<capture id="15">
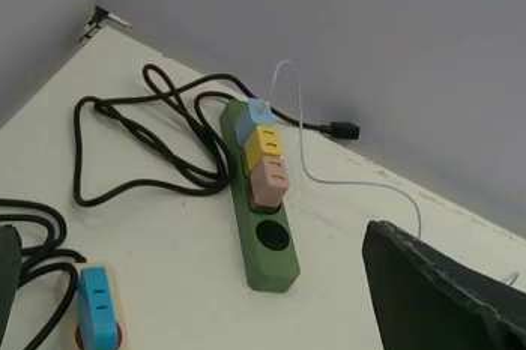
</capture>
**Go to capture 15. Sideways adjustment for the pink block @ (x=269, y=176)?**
5.4 cm right

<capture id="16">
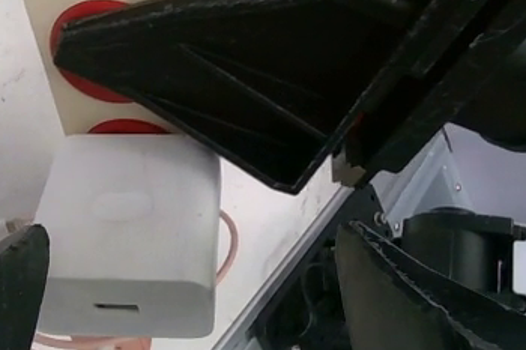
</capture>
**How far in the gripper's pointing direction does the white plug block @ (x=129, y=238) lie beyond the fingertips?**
0.6 cm

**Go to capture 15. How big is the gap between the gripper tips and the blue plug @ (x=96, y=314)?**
29.1 cm

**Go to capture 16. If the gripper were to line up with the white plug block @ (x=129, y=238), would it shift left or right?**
Left

